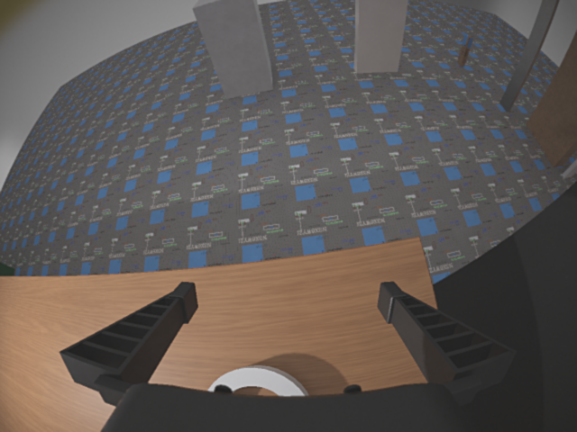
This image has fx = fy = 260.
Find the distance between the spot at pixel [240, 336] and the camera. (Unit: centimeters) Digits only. 26.1
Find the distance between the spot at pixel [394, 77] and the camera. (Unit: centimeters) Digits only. 179.7
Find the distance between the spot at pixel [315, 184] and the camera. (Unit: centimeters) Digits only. 141.5
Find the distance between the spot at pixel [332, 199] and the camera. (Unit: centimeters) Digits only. 136.1
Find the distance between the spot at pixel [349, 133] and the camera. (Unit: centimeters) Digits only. 155.8
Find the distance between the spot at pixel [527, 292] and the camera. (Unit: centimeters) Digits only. 34.7
